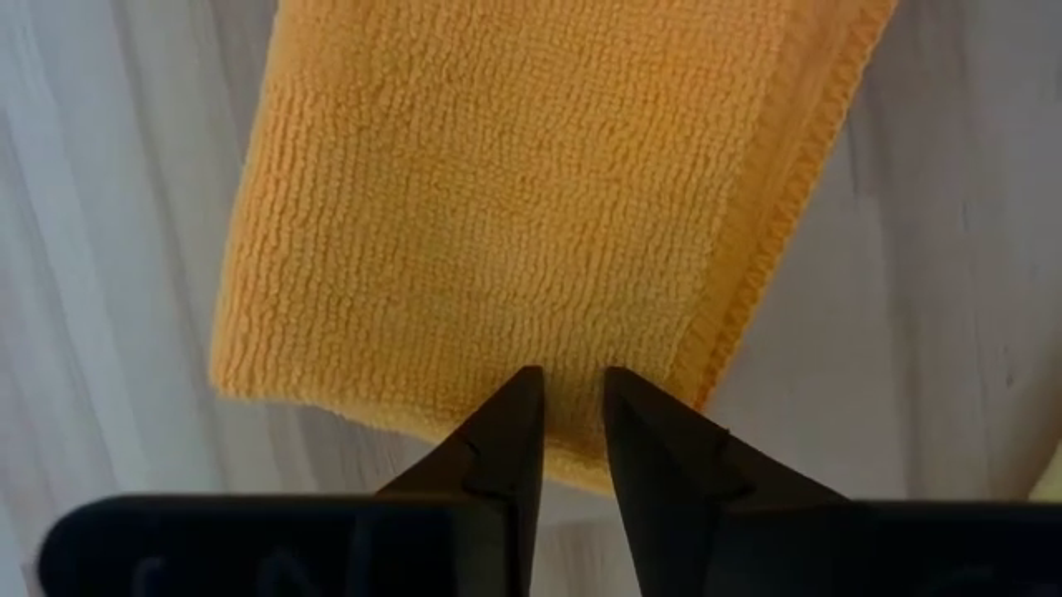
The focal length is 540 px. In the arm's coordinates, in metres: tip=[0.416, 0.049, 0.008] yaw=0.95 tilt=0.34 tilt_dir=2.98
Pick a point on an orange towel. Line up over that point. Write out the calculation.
Orange towel: at (516, 199)
Spot straight below the gripper: (584, 398)
Offset right in the picture ≈ -0.013 m
Offset up in the picture ≈ 0.040 m
Picture right, in the arm's axes = (cos(yaw), sin(yaw)) = (cos(0.95), sin(0.95)) = (0.582, 0.813)
Picture up, in the arm's axes = (-sin(yaw), cos(yaw)) = (-0.813, 0.582)
Move = offset right × picture right + offset up × picture up = -0.013 × (0.582, 0.813) + 0.040 × (-0.813, 0.582) = (-0.040, 0.013) m
Target = tip + move = (0.416, 0.049) + (-0.040, 0.013) = (0.376, 0.062) m
Distance to move = √((-0.040)² + 0.013²) = 0.042 m
Lined up before moving (within 0.02 m)? 0.042 ≥ 0.02, so no
